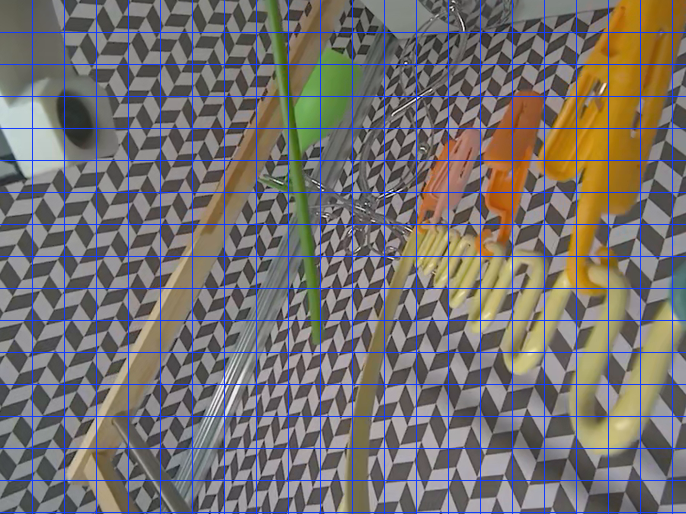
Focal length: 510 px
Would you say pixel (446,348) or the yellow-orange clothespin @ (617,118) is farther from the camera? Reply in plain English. Pixel (446,348) is farther.
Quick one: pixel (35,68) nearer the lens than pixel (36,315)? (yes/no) Yes
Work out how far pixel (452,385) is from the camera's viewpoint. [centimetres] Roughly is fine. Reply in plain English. That's 56 centimetres.
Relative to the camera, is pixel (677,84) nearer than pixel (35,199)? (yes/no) Yes
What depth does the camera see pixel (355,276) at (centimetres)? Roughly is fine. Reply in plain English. Pixel (355,276) sits about 74 centimetres away.
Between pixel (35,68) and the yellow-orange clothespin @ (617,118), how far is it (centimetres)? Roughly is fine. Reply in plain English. It comes to 20 centimetres.
